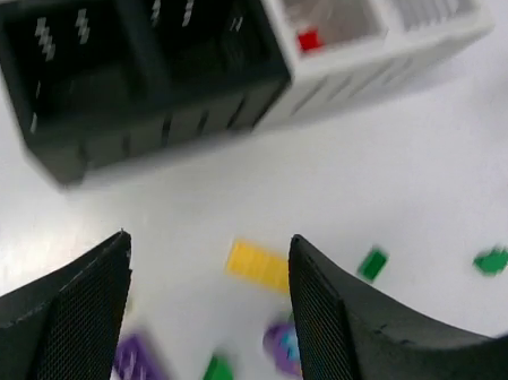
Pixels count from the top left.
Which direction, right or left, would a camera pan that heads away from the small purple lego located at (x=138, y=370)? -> right
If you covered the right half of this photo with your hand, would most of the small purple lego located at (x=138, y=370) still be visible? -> yes
